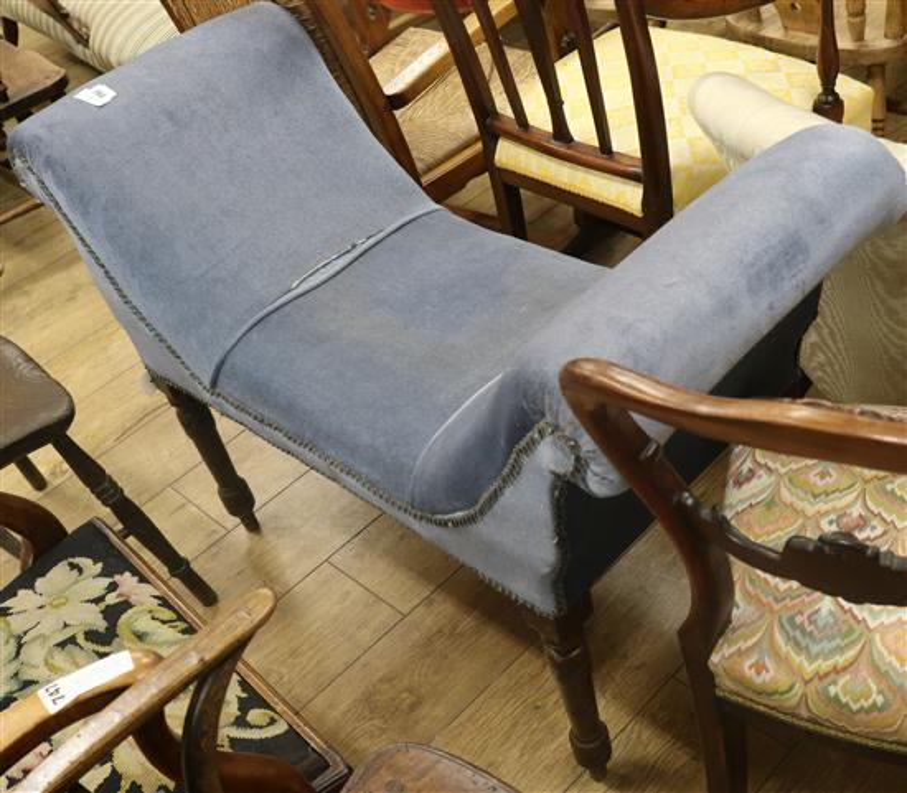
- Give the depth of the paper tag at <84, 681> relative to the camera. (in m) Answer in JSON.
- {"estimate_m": 1.32}
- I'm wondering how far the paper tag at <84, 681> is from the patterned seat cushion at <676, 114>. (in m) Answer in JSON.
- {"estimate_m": 1.20}
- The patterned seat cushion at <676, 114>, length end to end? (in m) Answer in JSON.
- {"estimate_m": 0.53}
